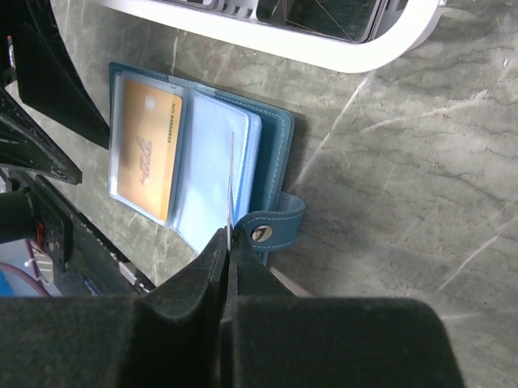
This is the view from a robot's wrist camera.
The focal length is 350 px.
Suppose the image were accidentally flipped top-to-bottom. On which side of centre would the yellow-gold card @ (151, 107) then be, right or left?
left
To centre the yellow-gold card @ (151, 107), which direction would be counterproductive to pan, left or right?
right
